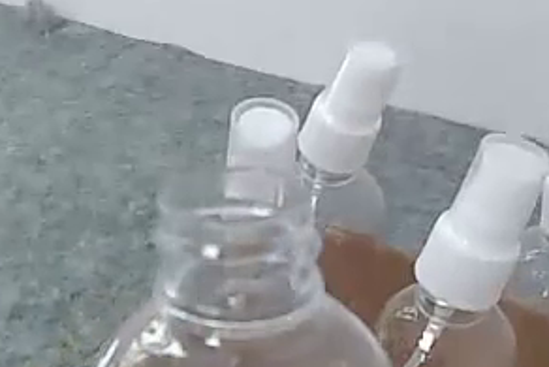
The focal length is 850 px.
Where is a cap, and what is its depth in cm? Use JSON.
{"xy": [470, 251], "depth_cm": 21.5}
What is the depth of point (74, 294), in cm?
37.8
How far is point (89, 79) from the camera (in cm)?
52.2
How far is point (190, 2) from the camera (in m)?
0.529
